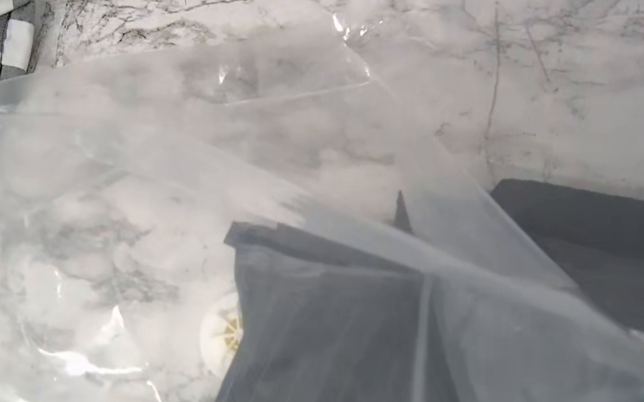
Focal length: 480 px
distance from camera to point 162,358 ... 29.2 cm
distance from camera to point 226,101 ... 37.9 cm
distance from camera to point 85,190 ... 34.9 cm
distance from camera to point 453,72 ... 37.7 cm
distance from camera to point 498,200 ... 33.1 cm
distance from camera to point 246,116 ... 37.1 cm
